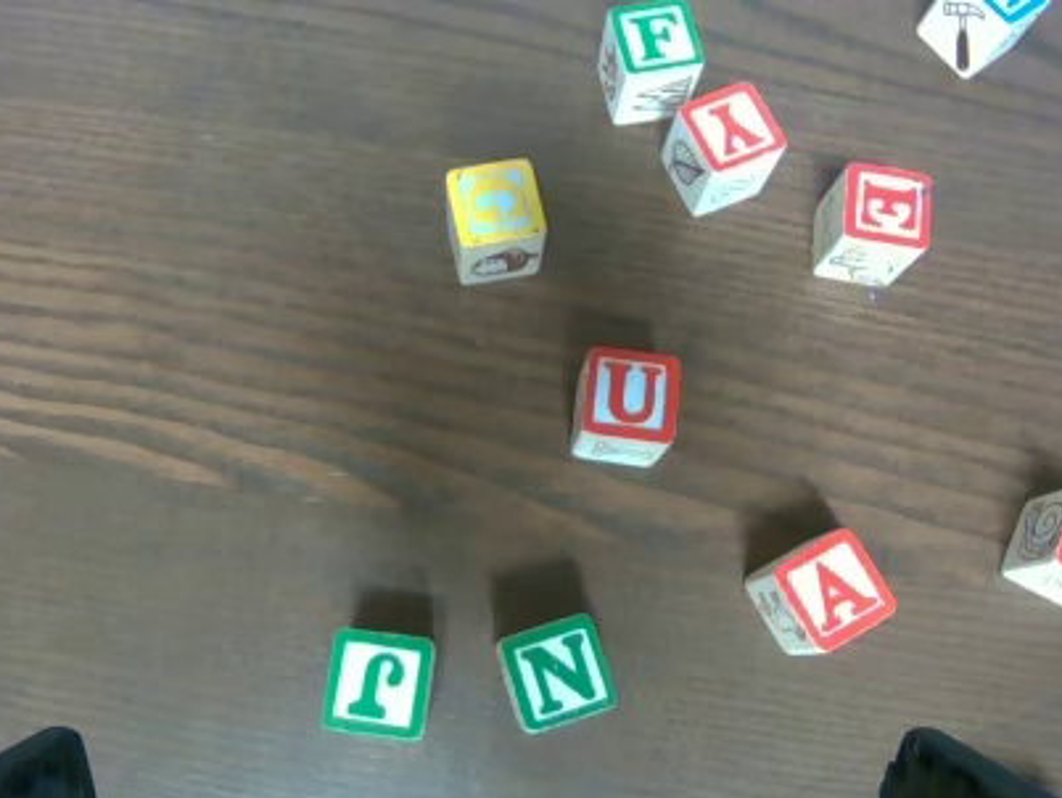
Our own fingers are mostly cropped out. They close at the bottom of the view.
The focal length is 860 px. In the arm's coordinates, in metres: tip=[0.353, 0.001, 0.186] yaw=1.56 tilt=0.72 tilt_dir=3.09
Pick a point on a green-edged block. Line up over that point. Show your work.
Green-edged block: pixel (556, 664)
Spot straight below the gripper: (452, 734)
Error right in the picture: about 0.031 m
Error up in the picture: about 0.021 m
Picture right, in the arm's axes = (cos(yaw), sin(yaw)) = (cos(1.56), sin(1.56)) = (0.011, 1.000)
Picture up, in the arm's axes = (-sin(yaw), cos(yaw)) = (-1.000, 0.011)
Move = error right * picture right + error up * picture up = 0.031 * (0.011, 1.000) + 0.021 * (-1.000, 0.011) = (-0.021, 0.031) m
Target = tip + move = (0.353, 0.001) + (-0.021, 0.031) = (0.332, 0.032) m
Length of the move = sqrt((-0.021)^2 + 0.031^2) = 0.037 m
Lined up before the move (within 0.02 m)? 0.037 >= 0.02, so no
